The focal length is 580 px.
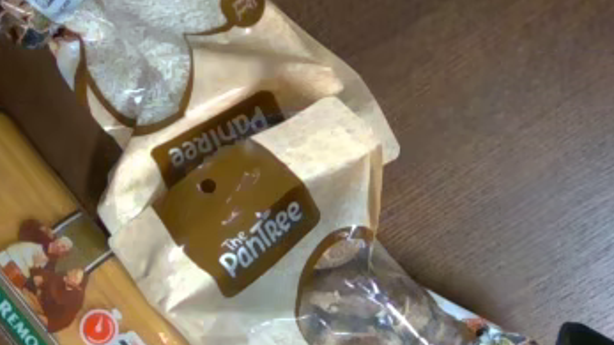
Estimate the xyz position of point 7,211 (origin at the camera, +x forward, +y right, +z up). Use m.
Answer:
(0.302, -0.162, -0.021)

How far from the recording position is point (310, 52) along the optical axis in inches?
11.59

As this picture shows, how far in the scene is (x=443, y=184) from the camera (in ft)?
1.028

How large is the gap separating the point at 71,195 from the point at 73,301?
59 millimetres

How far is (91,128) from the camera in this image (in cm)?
32.4

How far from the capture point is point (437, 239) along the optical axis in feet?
1.041

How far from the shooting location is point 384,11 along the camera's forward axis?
0.996 feet

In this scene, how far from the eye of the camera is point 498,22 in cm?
30.0

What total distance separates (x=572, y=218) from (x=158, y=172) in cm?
21.6

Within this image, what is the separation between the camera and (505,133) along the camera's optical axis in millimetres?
307

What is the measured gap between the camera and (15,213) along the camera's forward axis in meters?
0.302

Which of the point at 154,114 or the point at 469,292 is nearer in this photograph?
the point at 154,114

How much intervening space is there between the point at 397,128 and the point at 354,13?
66 mm

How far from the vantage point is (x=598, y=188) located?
0.307 m

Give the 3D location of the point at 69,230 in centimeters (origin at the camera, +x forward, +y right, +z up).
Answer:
(30.4, -12.8, -3.2)

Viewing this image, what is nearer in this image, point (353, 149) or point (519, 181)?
point (353, 149)

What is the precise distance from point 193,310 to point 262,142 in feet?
0.334

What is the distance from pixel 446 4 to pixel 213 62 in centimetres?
12.6

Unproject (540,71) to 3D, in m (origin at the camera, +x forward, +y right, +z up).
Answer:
(0.302, 0.120, 0.052)

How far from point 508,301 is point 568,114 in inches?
4.09
